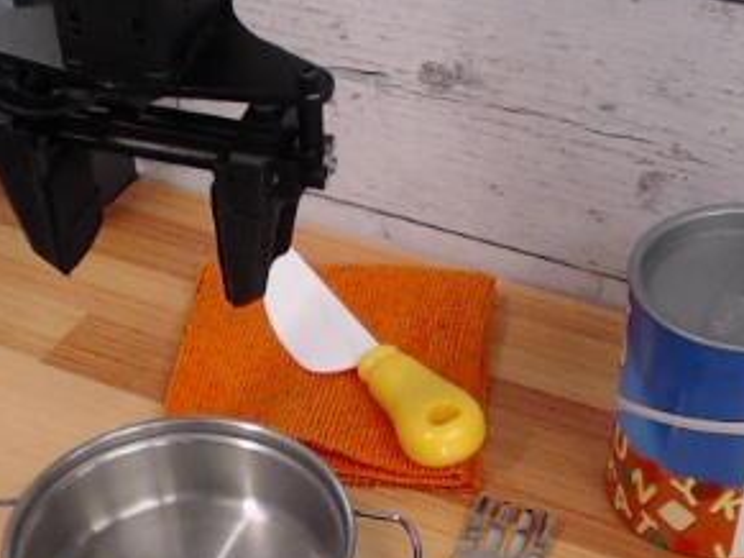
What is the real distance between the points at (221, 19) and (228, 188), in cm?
4.4
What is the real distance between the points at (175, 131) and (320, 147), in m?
0.037
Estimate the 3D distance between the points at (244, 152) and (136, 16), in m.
0.040
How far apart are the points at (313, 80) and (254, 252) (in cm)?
4.8
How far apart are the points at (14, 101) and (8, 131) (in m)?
0.008
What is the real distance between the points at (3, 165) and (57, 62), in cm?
3.5
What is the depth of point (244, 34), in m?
0.385
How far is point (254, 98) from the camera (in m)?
0.371
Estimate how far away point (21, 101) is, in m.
0.393
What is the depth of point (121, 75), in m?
0.373
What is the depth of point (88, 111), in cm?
39.6
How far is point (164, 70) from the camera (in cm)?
36.9
